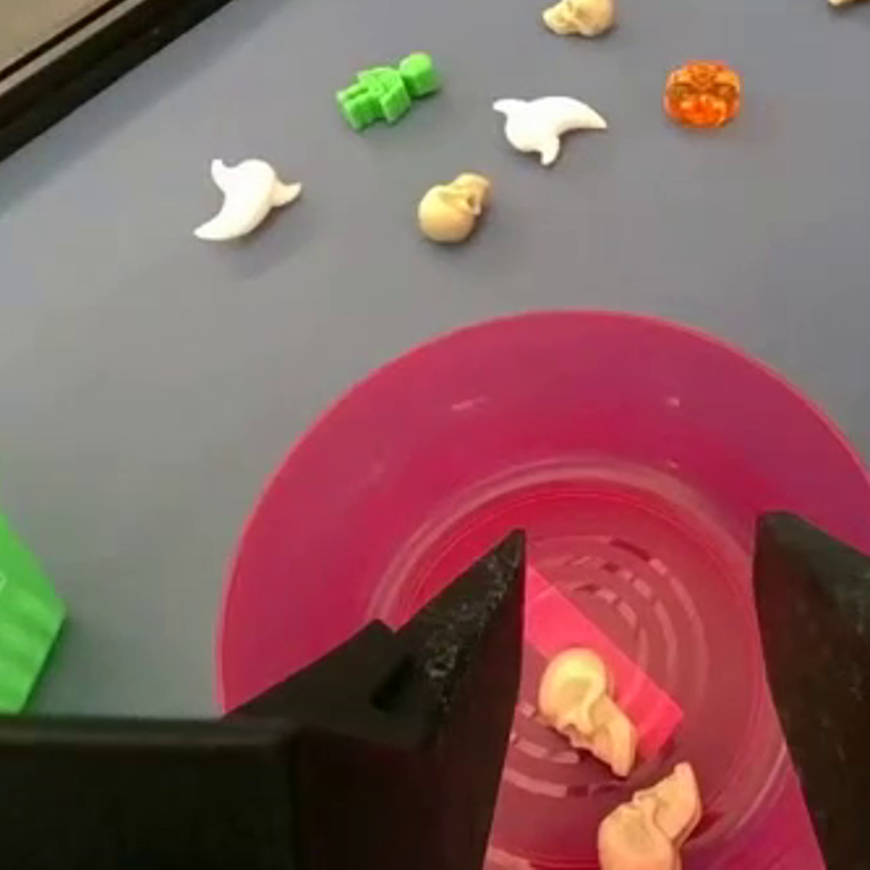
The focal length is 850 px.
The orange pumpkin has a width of 2.3 centimeters.
